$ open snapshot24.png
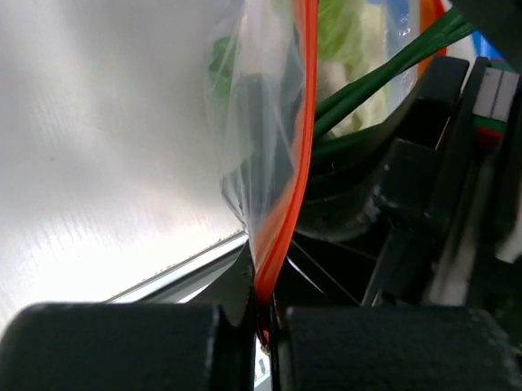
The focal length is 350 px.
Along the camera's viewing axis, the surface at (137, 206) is 9.6 inches out.
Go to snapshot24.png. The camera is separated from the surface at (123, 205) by 9.4 inches.
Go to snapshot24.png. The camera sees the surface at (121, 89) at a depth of 8.9 inches.
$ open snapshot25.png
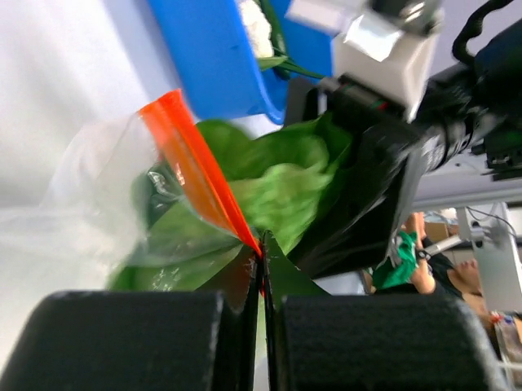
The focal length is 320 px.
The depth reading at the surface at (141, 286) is 6.1 inches.
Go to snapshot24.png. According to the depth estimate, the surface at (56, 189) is 8.4 inches from the camera.
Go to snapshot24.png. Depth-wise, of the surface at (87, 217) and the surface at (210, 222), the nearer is the surface at (87, 217).
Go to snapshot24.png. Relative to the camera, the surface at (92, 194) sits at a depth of 8.9 inches.
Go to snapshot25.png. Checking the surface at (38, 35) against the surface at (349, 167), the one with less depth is the surface at (349, 167).
